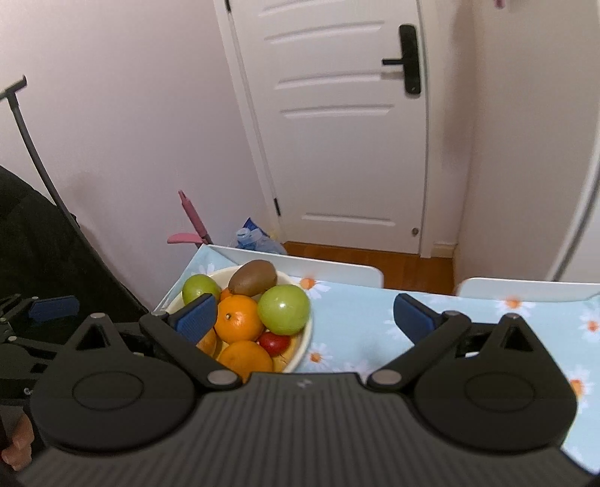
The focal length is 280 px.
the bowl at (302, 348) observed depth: 270 millimetres
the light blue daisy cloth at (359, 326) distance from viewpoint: 315 millimetres
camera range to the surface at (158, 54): 714 millimetres
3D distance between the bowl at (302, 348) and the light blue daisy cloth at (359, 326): 83 millimetres
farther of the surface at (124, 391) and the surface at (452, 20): the surface at (452, 20)
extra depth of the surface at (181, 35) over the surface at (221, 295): 429 millimetres
